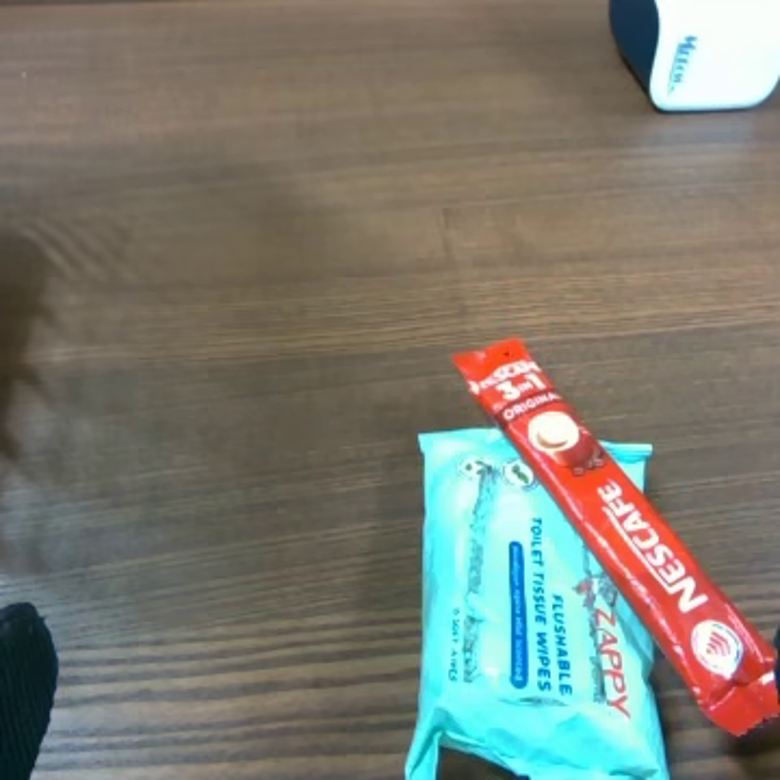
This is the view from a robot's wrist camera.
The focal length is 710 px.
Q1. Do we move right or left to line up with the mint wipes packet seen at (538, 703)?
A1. Right

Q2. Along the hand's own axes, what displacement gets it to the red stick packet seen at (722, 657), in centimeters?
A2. 8.7 cm to the right, 8.2 cm down, 7.4 cm forward

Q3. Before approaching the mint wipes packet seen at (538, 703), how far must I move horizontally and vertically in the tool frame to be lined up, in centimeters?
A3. 3.3 cm to the right, 8.6 cm down

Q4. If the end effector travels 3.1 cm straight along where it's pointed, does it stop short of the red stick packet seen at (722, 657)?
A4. Yes

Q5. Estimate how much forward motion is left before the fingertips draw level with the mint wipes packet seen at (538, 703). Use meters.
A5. 0.062 m

